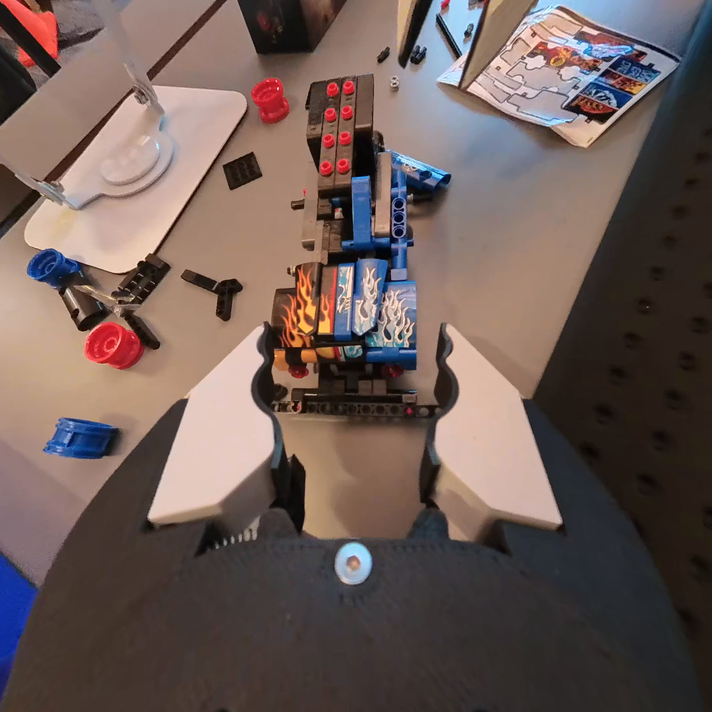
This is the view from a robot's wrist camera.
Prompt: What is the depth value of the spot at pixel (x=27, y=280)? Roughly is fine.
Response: The depth is 28 centimetres.

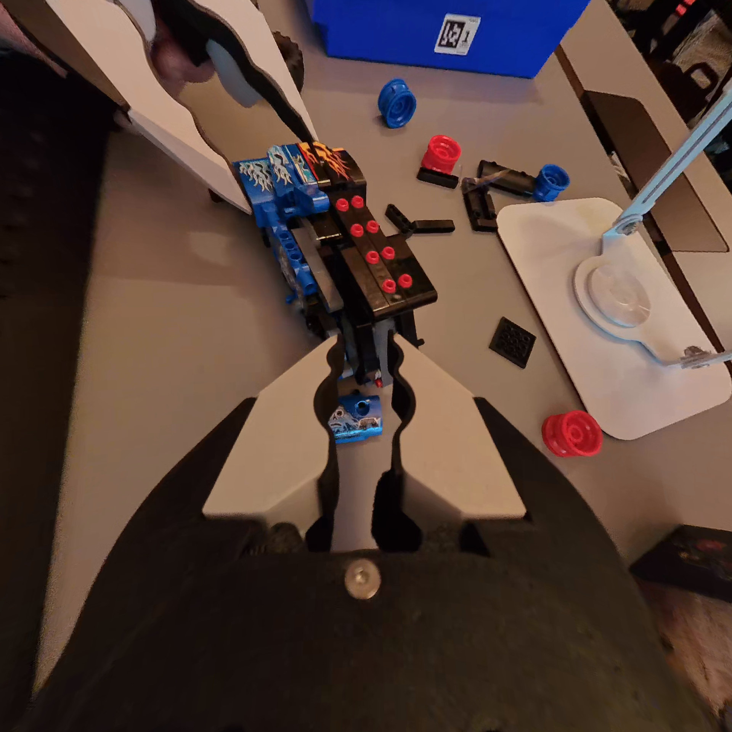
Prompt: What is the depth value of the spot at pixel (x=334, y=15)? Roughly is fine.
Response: The depth is 28 centimetres.

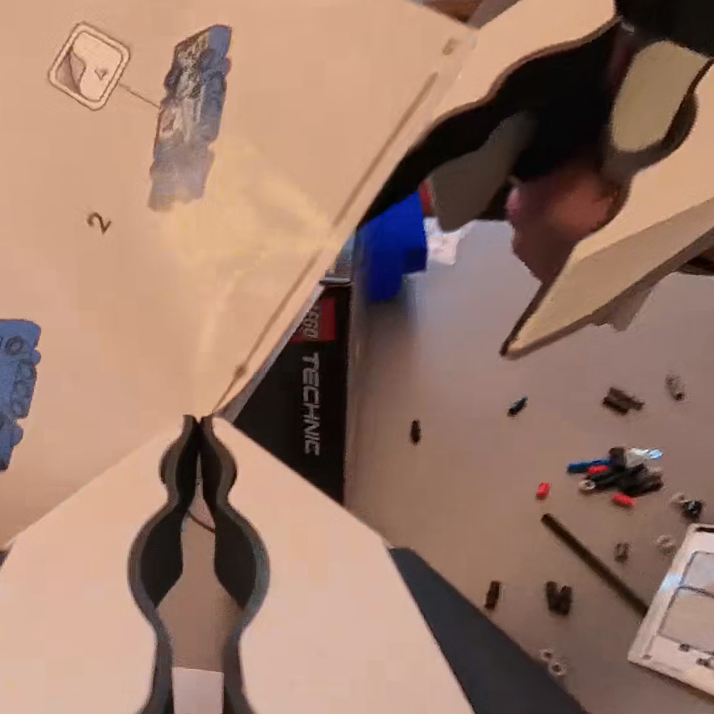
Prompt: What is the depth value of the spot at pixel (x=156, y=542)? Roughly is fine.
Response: The depth is 9 centimetres.

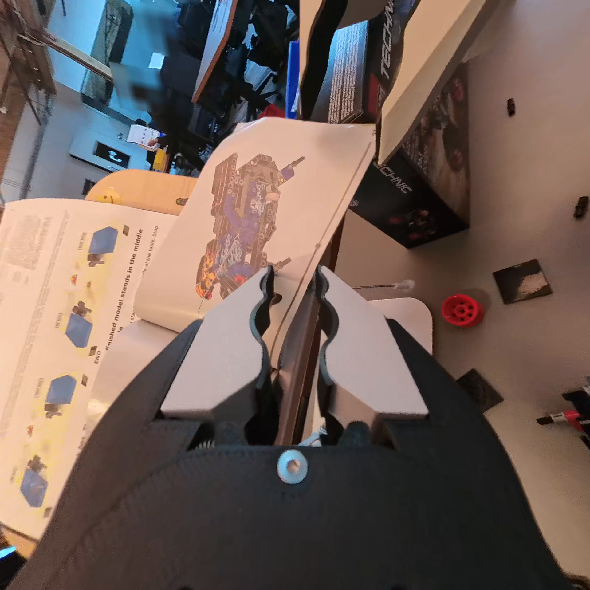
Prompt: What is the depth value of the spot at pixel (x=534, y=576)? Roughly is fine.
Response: The depth is 4 centimetres.

